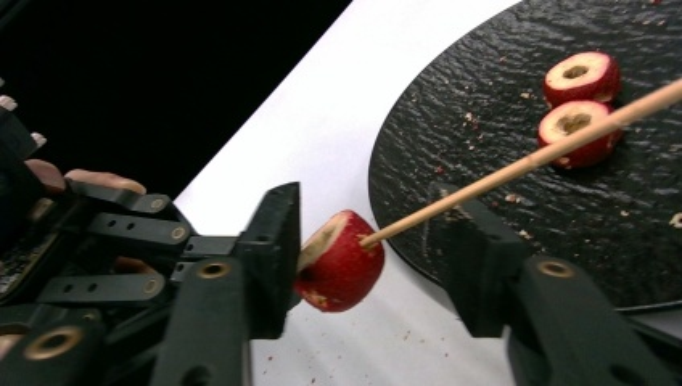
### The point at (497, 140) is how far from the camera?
7.6 inches

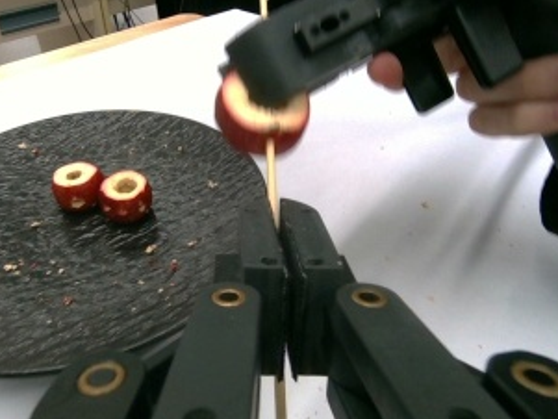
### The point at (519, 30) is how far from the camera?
6.1 inches

